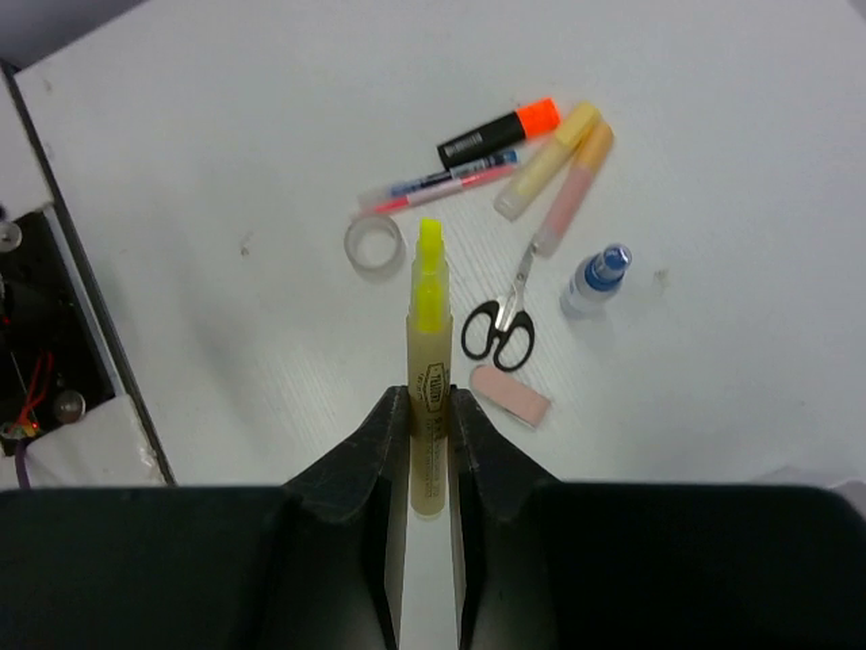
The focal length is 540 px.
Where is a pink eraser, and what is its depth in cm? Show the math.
Pixel: (512, 394)
Edges: (472, 372), (544, 415)
Apparent size = √((544 − 472)² + (415 − 372)²) = 84 px
True size ≈ 6.4 cm
Depth = focal length × true size / apparent size = 540 × 6.4 / 84 = 41.1 cm
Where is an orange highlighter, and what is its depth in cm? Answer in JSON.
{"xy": [501, 133], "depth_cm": 44.9}
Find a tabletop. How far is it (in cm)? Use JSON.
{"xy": [203, 136], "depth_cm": 49.5}
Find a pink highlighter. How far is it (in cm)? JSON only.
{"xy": [575, 192], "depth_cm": 43.7}
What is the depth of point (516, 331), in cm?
43.7
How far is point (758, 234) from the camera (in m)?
0.428
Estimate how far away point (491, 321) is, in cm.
43.8
